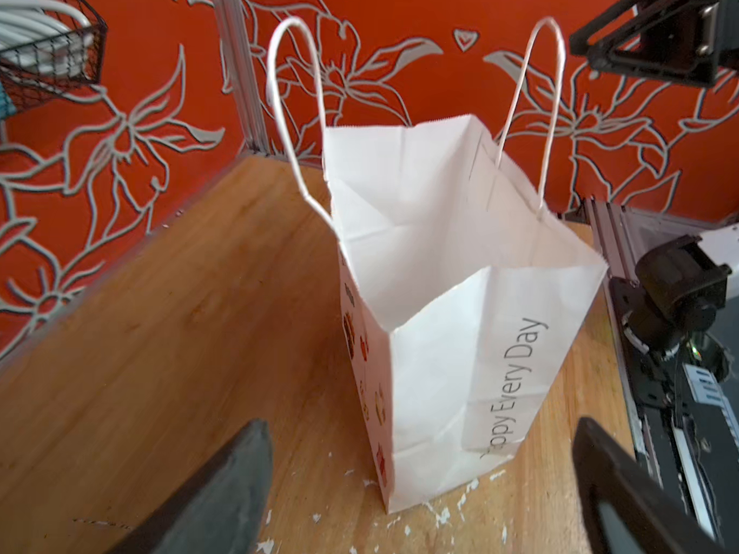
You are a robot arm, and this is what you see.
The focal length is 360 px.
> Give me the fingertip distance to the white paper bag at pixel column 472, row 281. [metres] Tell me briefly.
0.113 meters in a straight line.
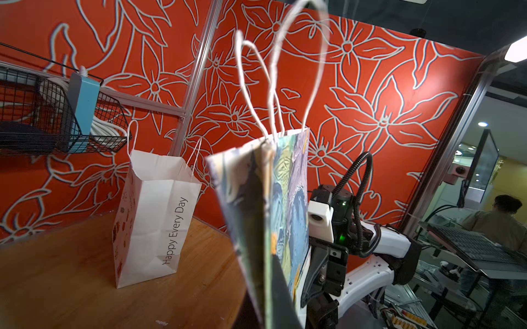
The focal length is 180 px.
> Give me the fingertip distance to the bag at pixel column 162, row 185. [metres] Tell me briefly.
0.433 meters in a straight line.
